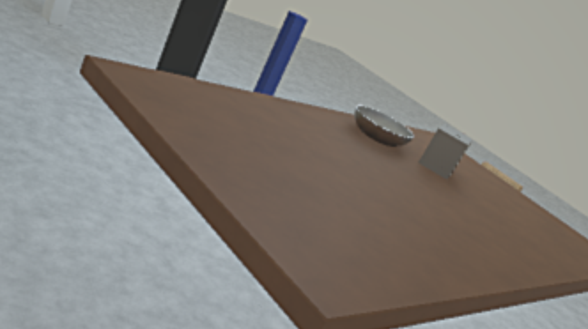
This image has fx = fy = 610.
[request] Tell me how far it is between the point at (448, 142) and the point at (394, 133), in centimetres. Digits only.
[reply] 10
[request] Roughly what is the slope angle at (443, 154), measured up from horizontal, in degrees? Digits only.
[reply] 90
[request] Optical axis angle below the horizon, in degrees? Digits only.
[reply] 19
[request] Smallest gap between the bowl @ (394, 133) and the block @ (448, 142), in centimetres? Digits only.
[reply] 3
